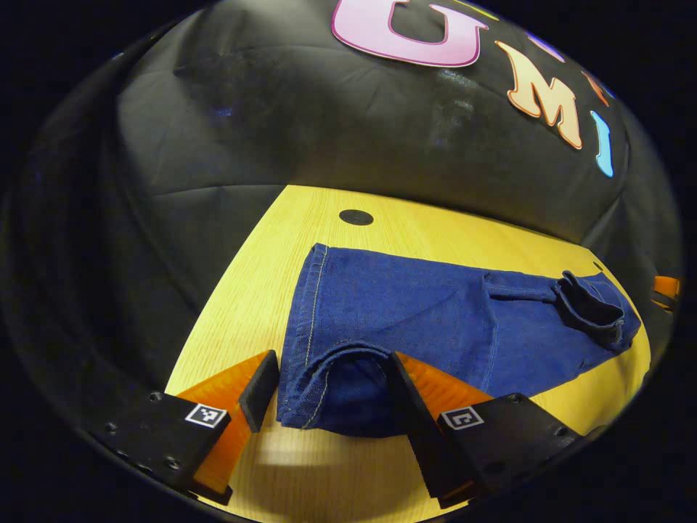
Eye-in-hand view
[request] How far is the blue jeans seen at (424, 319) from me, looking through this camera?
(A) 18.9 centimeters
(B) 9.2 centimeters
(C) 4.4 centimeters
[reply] (A) 18.9 centimeters
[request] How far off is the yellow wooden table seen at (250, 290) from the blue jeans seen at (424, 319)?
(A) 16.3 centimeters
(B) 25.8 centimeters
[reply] (A) 16.3 centimeters
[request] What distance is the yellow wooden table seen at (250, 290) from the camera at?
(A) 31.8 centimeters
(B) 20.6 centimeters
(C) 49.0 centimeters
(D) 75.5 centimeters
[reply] (B) 20.6 centimeters
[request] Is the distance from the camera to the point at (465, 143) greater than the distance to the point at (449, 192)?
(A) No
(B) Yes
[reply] (A) No
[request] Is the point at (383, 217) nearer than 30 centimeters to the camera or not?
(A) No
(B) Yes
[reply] (A) No
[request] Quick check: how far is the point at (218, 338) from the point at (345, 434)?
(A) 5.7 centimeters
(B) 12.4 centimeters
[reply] (B) 12.4 centimeters
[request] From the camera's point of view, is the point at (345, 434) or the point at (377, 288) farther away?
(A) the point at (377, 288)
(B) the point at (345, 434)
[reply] (A) the point at (377, 288)
